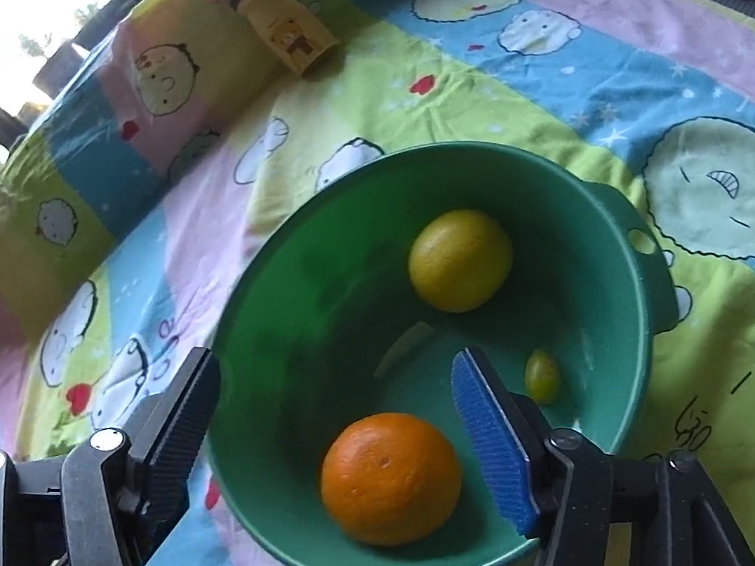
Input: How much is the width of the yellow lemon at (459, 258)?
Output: Somewhere near 5.6 cm.
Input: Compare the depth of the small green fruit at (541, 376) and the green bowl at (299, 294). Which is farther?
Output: The green bowl lies farther out.
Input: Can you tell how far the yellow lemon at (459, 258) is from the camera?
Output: The camera is 20.6 cm from the yellow lemon at (459, 258).
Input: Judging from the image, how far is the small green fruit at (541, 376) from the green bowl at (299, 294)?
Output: About 14.6 cm, straight-line.
